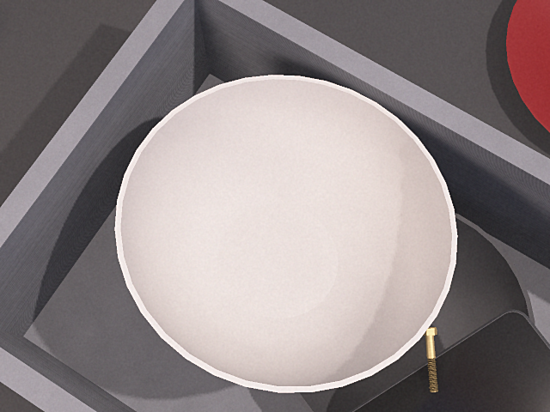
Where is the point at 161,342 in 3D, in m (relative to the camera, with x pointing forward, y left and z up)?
(0.495, 0.078, -0.093)

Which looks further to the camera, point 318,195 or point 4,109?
point 4,109

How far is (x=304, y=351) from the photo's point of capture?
0.419 meters

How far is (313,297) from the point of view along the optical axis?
445 millimetres

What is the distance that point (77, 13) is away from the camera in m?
0.567

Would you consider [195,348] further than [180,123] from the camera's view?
No

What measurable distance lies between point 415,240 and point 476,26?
0.731ft

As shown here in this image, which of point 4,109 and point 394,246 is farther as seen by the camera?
point 4,109

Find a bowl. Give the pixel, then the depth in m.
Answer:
(286,233), 0.461 m

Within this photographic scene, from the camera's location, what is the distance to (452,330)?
494 mm

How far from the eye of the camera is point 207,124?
0.439 m

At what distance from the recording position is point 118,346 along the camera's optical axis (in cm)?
49.4

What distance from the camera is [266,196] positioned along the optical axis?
0.469m

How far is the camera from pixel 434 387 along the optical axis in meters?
0.413

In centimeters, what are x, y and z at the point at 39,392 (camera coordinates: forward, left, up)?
(37.2, 12.1, -9.6)

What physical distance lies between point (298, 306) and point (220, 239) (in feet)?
0.211

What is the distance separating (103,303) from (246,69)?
0.624 ft

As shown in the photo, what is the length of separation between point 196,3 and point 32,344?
0.248 m
